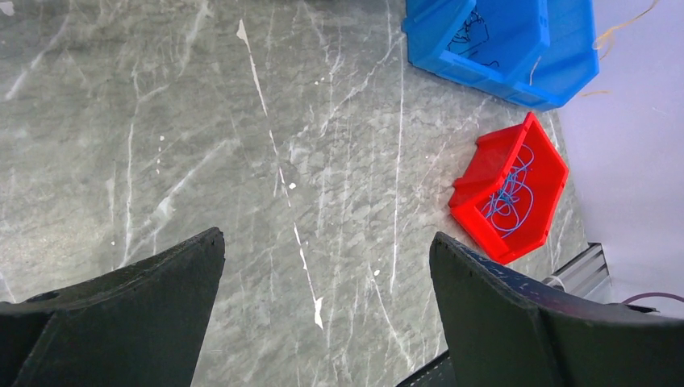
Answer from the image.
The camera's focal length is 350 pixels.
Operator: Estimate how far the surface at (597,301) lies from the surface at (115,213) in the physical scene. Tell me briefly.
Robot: Around 82.0 centimeters.
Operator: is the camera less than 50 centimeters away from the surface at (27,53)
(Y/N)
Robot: Y
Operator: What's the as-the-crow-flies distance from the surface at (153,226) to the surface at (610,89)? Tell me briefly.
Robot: Roughly 76.7 centimeters in a straight line.
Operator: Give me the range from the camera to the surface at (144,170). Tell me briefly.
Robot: The camera is 29.2 centimeters from the surface at (144,170).
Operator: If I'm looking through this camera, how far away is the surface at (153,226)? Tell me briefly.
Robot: The camera is 29.1 centimeters from the surface at (153,226).
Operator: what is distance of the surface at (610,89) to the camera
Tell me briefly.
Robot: I'd estimate 63.1 centimeters.
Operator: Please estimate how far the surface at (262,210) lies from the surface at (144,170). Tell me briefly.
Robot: My estimate is 10.8 centimeters.
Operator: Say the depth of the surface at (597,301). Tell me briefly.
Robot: I'd estimate 68.0 centimeters.
